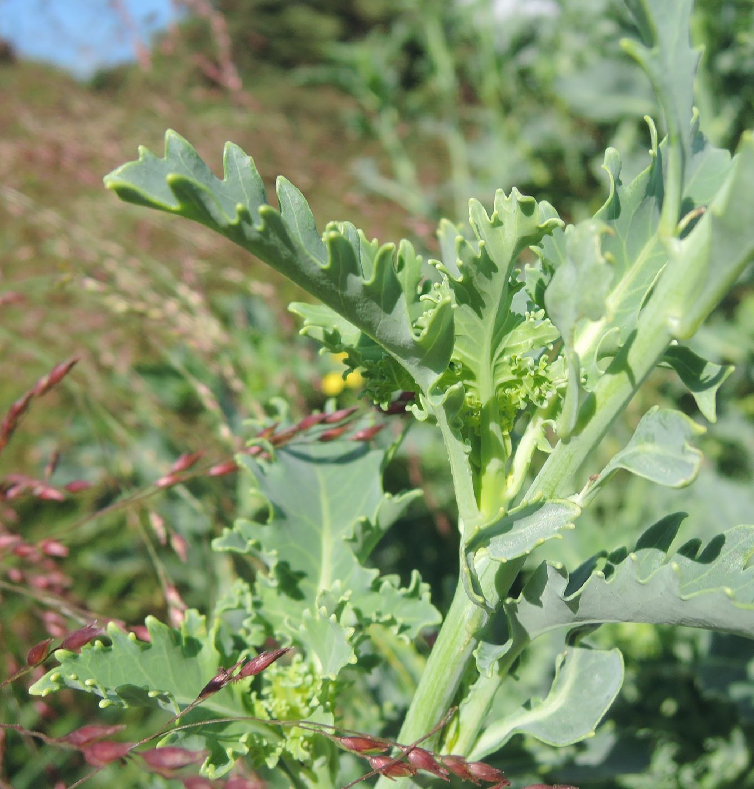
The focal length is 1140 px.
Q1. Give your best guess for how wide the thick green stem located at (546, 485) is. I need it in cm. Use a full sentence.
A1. For the thick green stem located at (546, 485), the width is 0.7 cm.

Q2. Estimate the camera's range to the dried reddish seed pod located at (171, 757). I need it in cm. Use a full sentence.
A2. From the viewpoint of this photo, the dried reddish seed pod located at (171, 757) is 11.2 cm away.

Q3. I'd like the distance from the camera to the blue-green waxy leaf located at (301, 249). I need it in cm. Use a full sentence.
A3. Seen from the camera, the blue-green waxy leaf located at (301, 249) lies at a depth of 10.9 cm.

